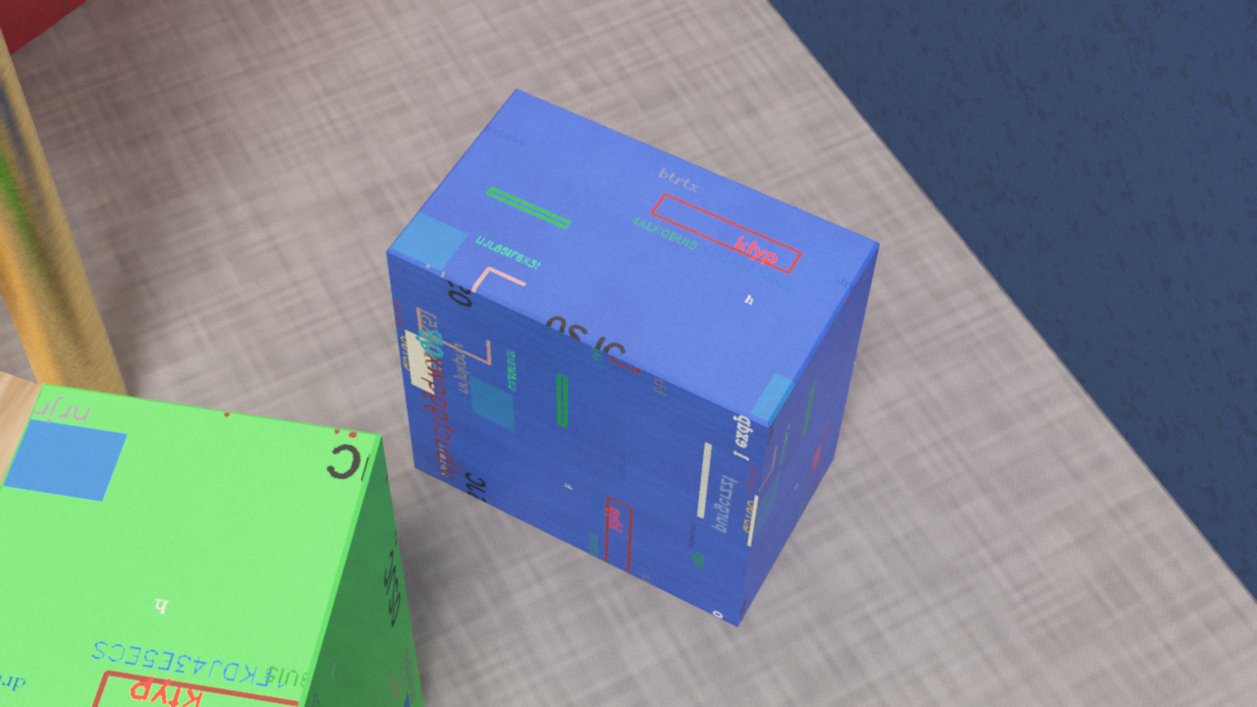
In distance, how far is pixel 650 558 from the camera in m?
0.444

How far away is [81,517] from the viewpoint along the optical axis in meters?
0.323

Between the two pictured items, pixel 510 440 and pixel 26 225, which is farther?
pixel 510 440

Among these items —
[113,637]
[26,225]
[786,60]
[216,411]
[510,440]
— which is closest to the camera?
[113,637]

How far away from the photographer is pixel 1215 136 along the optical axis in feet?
1.900

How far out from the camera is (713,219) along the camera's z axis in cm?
40.6

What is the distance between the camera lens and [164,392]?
0.485 metres

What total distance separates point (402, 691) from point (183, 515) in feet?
0.297

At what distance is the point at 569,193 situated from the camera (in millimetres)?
410

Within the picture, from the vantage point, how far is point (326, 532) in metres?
0.323

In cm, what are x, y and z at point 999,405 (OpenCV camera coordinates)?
(9.7, 1.3, 48.9)

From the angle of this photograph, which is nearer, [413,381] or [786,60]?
[413,381]

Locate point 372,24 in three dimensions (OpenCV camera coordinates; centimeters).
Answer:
(-7.7, -9.9, 56.3)

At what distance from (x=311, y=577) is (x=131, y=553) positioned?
0.104ft

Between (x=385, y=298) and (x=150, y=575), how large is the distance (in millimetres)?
195

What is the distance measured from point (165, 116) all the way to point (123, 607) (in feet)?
0.842

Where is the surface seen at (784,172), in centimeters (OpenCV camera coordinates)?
(4.4, -5.2, 53.3)

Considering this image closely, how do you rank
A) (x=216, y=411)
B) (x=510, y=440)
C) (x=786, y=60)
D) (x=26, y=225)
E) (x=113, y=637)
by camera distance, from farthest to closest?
(x=786, y=60) → (x=510, y=440) → (x=26, y=225) → (x=216, y=411) → (x=113, y=637)

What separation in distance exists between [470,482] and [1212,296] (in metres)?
0.280

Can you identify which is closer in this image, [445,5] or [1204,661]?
[1204,661]

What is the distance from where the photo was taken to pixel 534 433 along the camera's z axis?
42.7cm

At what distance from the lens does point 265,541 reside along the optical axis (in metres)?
0.321

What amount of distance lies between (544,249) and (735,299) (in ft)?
0.139
